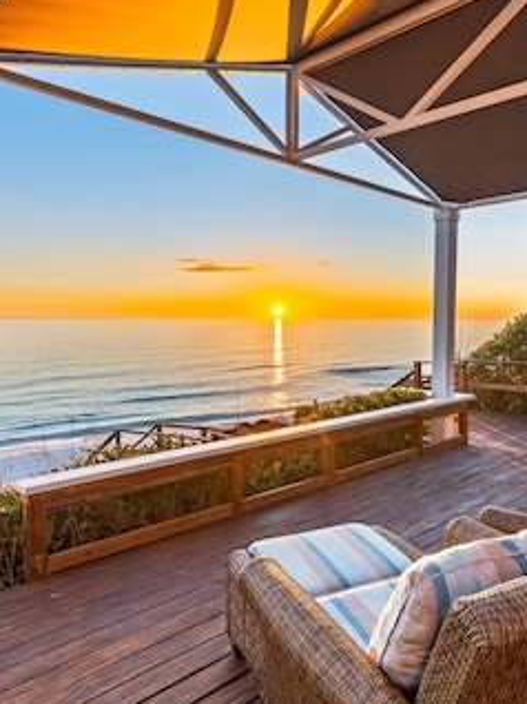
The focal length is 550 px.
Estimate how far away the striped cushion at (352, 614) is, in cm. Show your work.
Endpoints: (316, 598), (389, 598)
Real span ≈ 22.9 cm
Span in pixels = 389 - 316 = 73 px
Depth = focal length * real span / span in pixels = 550 * 22.9 / 73 = 172.5 cm
